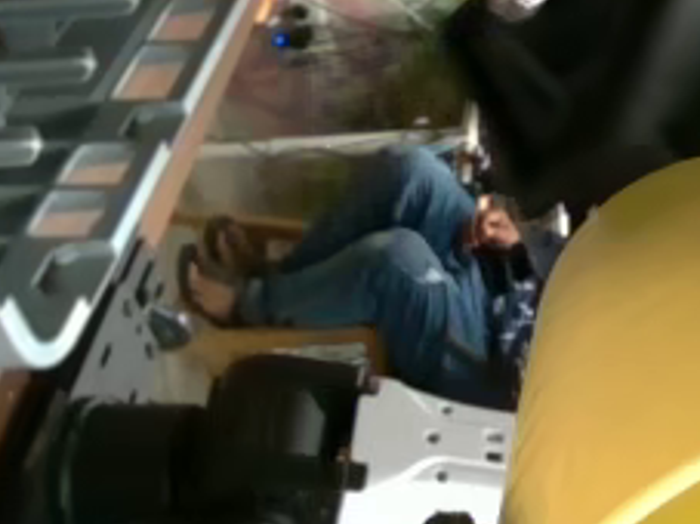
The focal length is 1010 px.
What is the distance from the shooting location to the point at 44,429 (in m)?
0.498

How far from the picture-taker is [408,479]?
45.1 centimetres

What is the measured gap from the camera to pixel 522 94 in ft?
0.484

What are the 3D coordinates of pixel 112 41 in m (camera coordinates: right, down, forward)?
(-0.111, -0.106, 0.496)

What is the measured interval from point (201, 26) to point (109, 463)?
21.5 cm

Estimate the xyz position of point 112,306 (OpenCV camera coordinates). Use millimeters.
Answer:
(-122, 23, 551)

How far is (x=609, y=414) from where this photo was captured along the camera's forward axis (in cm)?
8.1

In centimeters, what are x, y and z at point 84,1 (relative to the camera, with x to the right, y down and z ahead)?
(-11.1, -11.1, 44.0)

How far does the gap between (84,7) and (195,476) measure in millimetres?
214

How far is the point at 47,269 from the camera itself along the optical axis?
1.291 feet

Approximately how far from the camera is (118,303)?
0.555 m

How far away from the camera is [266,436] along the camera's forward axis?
0.456 metres

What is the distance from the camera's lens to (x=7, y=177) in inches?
17.18

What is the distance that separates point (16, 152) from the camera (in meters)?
0.364
